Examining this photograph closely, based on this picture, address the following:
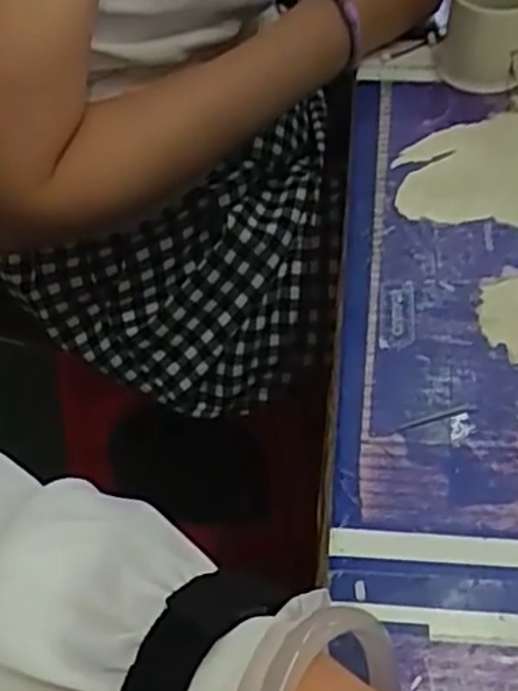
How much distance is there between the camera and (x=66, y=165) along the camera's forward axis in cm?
49.7

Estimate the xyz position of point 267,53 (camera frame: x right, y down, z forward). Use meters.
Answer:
(0.006, -0.172, 0.501)

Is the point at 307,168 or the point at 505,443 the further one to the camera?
the point at 307,168

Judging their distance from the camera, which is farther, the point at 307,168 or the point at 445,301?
the point at 307,168

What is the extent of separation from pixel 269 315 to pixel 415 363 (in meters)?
0.249

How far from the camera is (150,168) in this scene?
0.515 m

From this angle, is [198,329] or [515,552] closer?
[515,552]

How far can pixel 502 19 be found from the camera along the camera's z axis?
0.494 m

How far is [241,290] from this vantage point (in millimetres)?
605

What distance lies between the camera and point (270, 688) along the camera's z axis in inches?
8.76

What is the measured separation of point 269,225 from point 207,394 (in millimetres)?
138

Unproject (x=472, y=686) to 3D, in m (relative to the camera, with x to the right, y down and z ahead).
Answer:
(0.076, 0.121, 0.277)

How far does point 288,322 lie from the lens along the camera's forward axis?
0.621 meters

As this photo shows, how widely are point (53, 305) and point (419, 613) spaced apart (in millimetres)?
415

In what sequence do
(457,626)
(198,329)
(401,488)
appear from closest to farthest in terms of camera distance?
1. (457,626)
2. (401,488)
3. (198,329)

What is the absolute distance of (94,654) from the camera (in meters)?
0.249

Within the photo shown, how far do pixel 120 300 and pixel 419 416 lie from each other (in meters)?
0.312

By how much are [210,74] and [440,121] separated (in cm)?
14.2

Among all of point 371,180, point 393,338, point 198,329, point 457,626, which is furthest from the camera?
point 198,329

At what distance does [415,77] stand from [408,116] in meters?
0.057

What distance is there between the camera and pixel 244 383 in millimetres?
639

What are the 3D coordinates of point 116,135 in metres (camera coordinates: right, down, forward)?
(-0.081, -0.119, 0.479)

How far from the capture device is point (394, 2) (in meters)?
0.531
